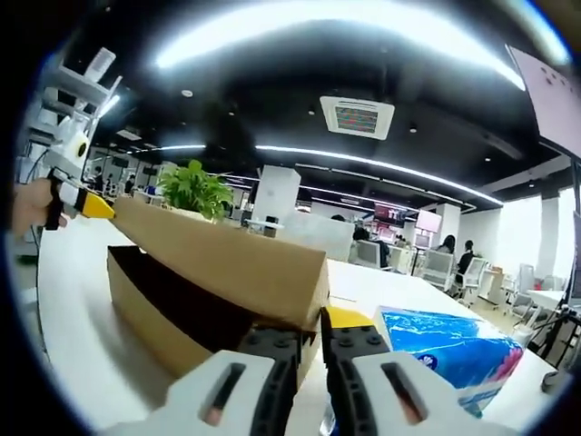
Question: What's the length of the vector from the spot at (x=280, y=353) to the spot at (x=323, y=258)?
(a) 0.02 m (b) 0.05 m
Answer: b

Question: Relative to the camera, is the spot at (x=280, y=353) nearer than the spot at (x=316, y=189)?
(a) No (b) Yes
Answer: b

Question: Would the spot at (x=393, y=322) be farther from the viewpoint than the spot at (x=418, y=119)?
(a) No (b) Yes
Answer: a

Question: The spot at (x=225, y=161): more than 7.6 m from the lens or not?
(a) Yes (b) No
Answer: b

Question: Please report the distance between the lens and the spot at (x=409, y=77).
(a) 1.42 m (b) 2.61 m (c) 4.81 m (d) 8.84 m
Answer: a

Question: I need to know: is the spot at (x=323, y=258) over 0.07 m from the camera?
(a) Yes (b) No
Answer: a

